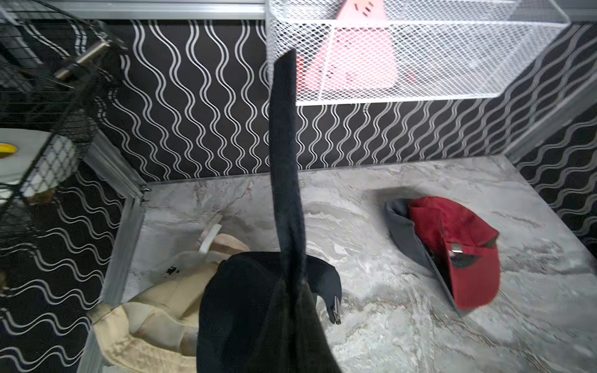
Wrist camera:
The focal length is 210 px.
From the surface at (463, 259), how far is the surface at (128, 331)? 624 millimeters
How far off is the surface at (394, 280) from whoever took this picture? 465 millimeters
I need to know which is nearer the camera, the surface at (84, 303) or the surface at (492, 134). The surface at (84, 303)
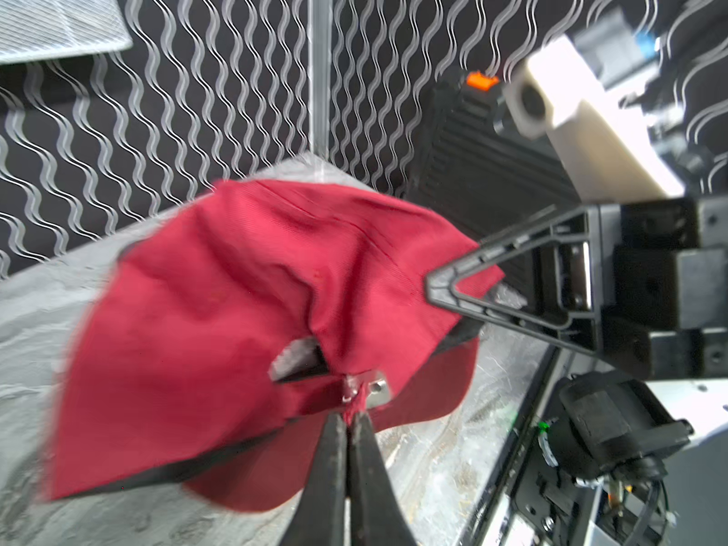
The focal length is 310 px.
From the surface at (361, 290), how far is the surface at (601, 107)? 142 millimeters
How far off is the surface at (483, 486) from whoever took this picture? 379 millimeters
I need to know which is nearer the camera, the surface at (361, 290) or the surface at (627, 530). The surface at (361, 290)
